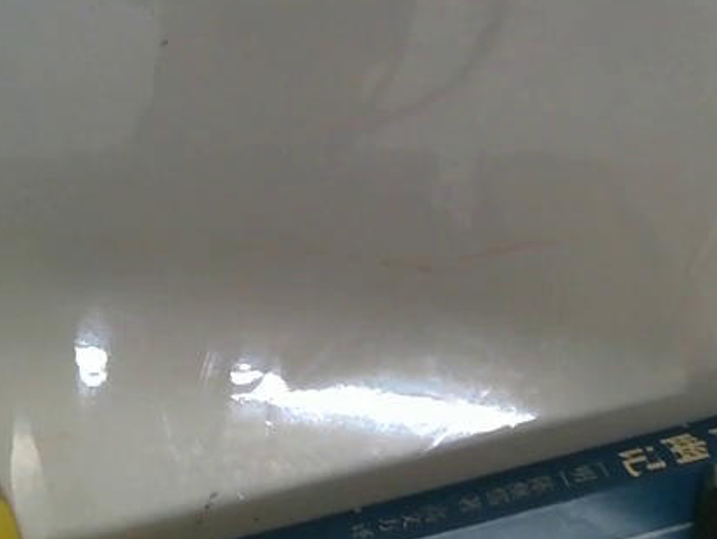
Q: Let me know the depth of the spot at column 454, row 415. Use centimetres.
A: 9.4 centimetres
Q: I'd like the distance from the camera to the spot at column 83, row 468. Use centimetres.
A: 9.1 centimetres
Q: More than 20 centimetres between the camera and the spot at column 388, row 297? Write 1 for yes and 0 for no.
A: 0
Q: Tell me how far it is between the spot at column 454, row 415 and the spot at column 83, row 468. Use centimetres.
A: 5.1 centimetres
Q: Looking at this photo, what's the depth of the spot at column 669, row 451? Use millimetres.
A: 96 millimetres
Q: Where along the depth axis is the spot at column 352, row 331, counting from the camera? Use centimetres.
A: 8.7 centimetres
